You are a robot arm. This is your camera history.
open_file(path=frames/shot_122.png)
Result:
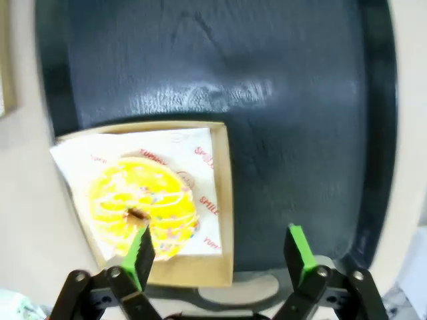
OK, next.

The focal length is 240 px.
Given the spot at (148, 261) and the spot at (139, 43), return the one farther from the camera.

spot at (139, 43)

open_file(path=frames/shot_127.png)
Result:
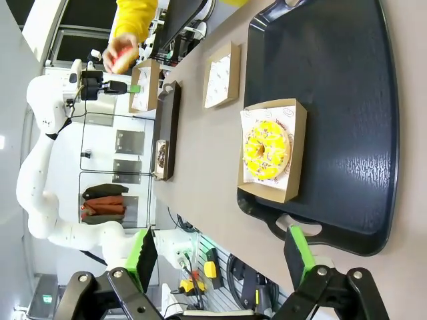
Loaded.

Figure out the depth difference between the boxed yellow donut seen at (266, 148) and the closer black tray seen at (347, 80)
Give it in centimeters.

8.7

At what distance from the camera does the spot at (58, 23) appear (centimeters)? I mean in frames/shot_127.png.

311.9

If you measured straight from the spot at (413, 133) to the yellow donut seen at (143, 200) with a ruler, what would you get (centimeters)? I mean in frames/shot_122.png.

25.9

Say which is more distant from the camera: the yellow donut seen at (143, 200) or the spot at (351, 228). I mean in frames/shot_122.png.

spot at (351, 228)

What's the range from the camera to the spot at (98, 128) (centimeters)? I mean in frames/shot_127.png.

380.3

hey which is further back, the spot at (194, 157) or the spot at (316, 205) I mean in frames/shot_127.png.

spot at (194, 157)

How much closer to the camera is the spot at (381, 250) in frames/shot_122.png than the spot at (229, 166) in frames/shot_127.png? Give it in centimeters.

30.2

